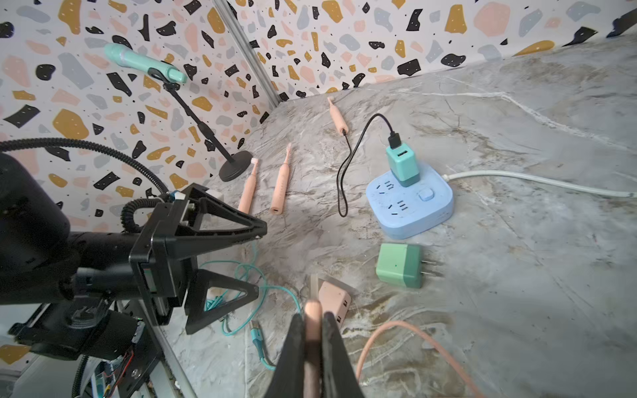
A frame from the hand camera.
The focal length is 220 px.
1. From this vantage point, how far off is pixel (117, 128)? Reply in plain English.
The picture puts pixel (117, 128) at a depth of 0.595 m.
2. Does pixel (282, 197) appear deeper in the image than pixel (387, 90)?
nope
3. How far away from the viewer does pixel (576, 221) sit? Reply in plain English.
The z-distance from the camera to pixel (576, 221) is 0.225 m.
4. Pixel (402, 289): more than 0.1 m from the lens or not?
yep
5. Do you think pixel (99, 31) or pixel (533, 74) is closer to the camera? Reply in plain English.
Comparing pixel (99, 31) with pixel (533, 74), the nearer to the camera is pixel (533, 74).
